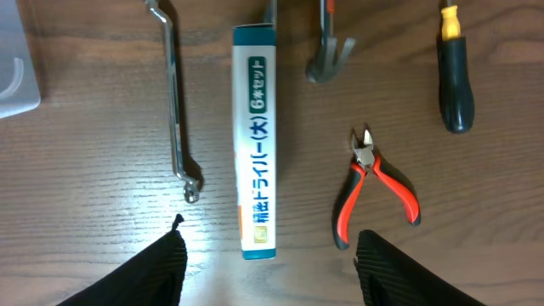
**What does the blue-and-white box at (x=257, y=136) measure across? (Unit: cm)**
About 2.2 cm across.

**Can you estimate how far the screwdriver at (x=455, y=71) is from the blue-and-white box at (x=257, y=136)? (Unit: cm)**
Roughly 17.4 cm in a straight line.

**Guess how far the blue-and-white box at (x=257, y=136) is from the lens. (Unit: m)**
That's 0.147 m.

